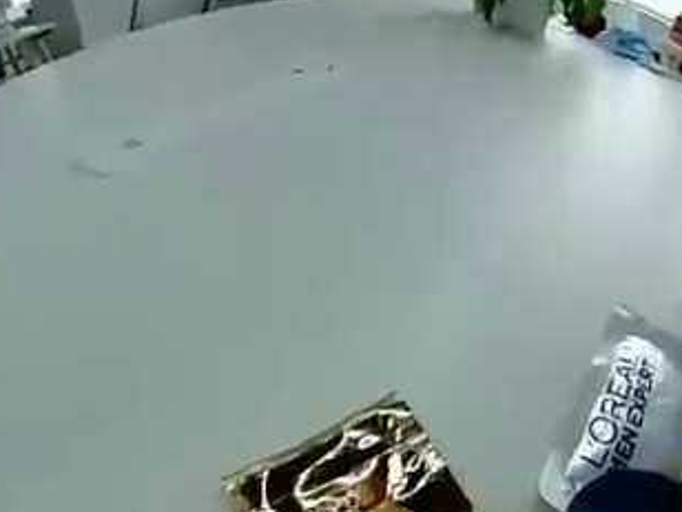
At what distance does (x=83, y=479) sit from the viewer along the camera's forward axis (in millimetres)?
123

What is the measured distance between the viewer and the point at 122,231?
0.234m

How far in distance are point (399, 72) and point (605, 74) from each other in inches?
17.39

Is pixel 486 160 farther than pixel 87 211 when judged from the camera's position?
Yes

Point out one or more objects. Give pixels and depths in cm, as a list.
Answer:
- gold foil sachet (366, 510): 12.2 cm
- white table (100, 278): 20.4 cm

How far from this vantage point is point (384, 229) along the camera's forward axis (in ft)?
0.773

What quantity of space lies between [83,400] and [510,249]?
0.679 feet

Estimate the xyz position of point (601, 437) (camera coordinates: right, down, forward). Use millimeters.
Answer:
(97, 58, 142)

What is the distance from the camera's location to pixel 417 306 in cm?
19.2

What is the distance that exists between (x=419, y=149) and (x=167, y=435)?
246 mm

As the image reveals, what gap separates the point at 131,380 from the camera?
0.157m

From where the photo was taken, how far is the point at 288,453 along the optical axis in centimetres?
13.7

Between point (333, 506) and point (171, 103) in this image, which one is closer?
point (333, 506)

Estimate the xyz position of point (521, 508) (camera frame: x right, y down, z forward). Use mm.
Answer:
(60, 75, 124)

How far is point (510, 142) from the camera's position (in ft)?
1.109

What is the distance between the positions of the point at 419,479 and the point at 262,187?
7.36 inches

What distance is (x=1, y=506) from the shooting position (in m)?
0.110

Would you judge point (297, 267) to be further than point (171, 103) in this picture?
No
